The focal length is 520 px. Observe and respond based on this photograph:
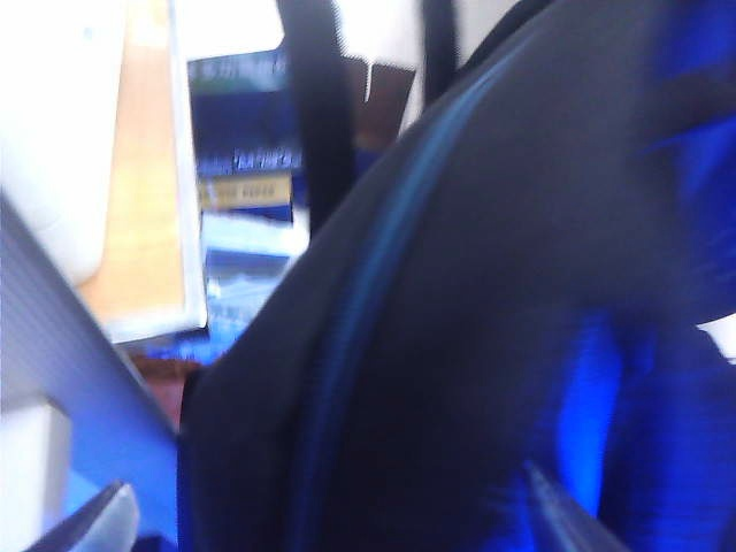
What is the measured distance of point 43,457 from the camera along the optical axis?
188 mm

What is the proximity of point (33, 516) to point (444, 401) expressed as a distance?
145 mm

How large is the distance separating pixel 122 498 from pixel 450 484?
86 millimetres

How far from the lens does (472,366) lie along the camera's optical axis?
14.5 centimetres

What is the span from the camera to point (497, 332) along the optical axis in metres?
0.15

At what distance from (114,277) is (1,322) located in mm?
117

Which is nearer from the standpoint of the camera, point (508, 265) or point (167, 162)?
point (508, 265)

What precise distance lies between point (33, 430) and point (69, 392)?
0.058 ft

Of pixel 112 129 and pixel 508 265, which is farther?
pixel 112 129

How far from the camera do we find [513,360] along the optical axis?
0.14m

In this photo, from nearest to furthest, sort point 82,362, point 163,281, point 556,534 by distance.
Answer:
point 556,534 → point 82,362 → point 163,281

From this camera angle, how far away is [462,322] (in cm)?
14.7

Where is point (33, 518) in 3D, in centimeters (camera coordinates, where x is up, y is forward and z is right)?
(-8.1, 17.5, -11.6)

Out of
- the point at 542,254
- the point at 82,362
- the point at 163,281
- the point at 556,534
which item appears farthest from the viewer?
the point at 163,281

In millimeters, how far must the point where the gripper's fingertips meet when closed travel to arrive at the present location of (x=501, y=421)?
64

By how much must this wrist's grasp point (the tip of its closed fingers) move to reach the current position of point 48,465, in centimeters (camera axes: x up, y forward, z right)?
(-3.0, 9.4, -11.0)

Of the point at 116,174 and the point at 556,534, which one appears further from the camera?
the point at 116,174

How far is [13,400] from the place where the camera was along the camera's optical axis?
0.19 metres

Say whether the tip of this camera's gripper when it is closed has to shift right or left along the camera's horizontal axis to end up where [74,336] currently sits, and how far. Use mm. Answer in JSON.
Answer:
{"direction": "left", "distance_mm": 95}

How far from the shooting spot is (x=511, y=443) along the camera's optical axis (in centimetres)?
14.3

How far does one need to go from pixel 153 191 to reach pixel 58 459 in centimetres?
16.5

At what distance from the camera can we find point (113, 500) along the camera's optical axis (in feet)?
0.29

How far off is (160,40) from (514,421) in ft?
1.27

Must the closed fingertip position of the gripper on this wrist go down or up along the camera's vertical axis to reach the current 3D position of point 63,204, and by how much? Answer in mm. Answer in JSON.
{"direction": "up", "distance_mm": 73}

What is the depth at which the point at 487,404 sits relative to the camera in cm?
14.3

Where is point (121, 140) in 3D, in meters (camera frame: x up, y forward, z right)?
(0.086, 0.329, -0.161)

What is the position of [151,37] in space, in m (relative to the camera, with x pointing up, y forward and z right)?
(0.179, 0.391, -0.169)
